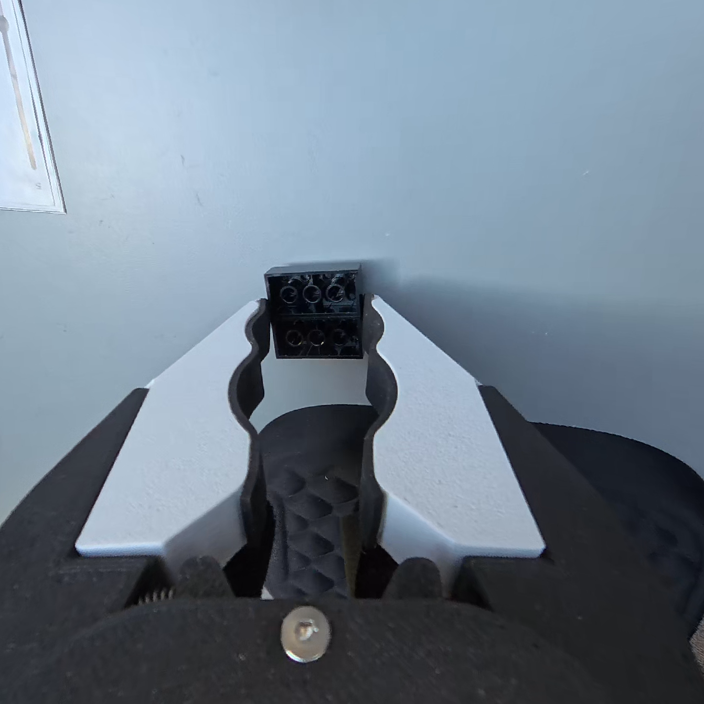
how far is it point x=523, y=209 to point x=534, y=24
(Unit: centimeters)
4.8 centimeters
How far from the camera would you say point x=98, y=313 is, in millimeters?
175 millimeters
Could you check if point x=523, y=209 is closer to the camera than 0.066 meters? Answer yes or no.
no
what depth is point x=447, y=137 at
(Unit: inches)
5.1 inches
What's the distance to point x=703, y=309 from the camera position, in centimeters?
13.9 centimeters
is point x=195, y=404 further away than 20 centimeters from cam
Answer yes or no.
no
